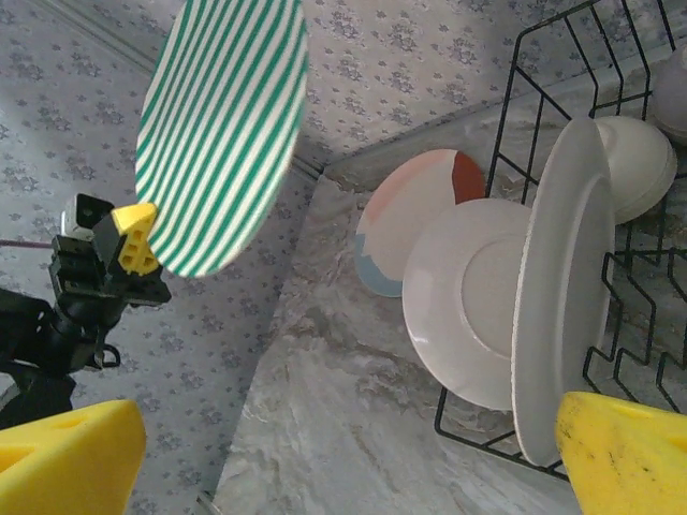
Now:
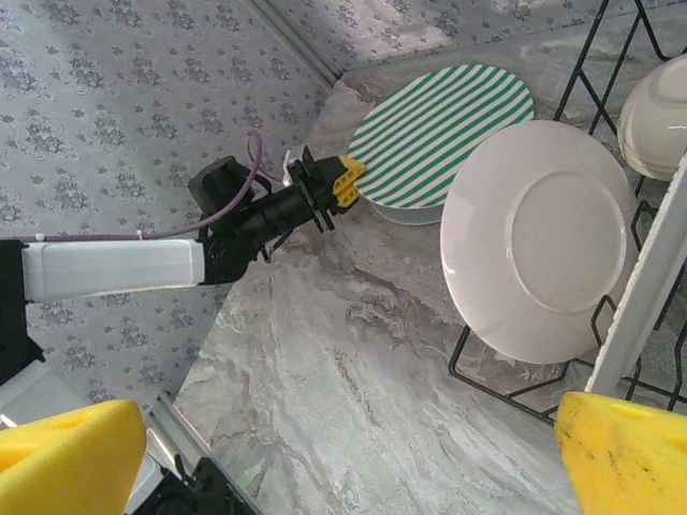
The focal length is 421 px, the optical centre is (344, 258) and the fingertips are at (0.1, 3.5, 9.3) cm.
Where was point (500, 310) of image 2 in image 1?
[470, 367]
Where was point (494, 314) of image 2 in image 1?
[464, 372]
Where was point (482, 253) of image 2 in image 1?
[442, 319]
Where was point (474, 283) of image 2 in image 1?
[441, 347]
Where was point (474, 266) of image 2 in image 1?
[438, 332]
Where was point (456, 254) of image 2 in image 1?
[420, 324]
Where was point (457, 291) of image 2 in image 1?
[428, 356]
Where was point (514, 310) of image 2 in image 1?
[481, 365]
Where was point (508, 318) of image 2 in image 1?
[478, 373]
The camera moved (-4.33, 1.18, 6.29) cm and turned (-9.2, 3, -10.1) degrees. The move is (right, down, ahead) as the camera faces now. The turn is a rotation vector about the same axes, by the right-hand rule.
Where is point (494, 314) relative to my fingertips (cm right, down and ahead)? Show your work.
Match in image 1: (464, 372)
Lens distortion: small
Corrected for the turn = (464, 372) rotated by (9.2, -3, 10.1) degrees = (422, 318)
Parallax in x = 422 - 494 = -72 px
Pixels from centre = 422 - 344 = 78 px
Depth = (focal length * move right - pixels from centre * move ahead) / parallax = (421 * (-4.33) - 78 * 6.29) / (-72) = (-1822.93 - 490.62) / (-72) = -2313.55 / (-72) = 32.1 cm
Right of the camera = (x - centre x) * depth / focal length = (494 - 344) * 32.1 / 421 = 11.4 cm
Down from the camera = (y - centre y) * depth / focal length = (314 - 258) * 32.1 / 421 = 4.3 cm
From the fingertips = (right, down, depth) - fingertips = (11.4, 4.3, 32.1) - (0.1, 3.5, 9.3) = (11.3, 0.8, 22.8) cm
Between the fingers? no
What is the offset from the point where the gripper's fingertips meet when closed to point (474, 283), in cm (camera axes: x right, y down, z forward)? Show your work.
Match in image 1: (441, 347)
Lens distortion: small
Corrected for the turn = (441, 347) rotated by (9.2, -3, 10.1) degrees = (405, 291)
Parallax in x = 405 - 474 = -69 px
Pixels from centre = 405 - 344 = 61 px
Depth = (focal length * move right - pixels from centre * move ahead) / parallax = (421 * (-4.33) - 61 * 6.29) / (-69) = (-1822.93 - 383.69) / (-69) = -2206.62 / (-69) = 32.0 cm
Right of the camera = (x - centre x) * depth / focal length = (474 - 344) * 32.0 / 421 = 9.9 cm
Down from the camera = (y - centre y) * depth / focal length = (283 - 258) * 32.0 / 421 = 1.9 cm
From the fingertips = (right, down, depth) - fingertips = (9.9, 1.9, 32.0) - (0.1, 3.5, 9.3) = (9.8, -1.6, 22.7) cm
Between the fingers? no
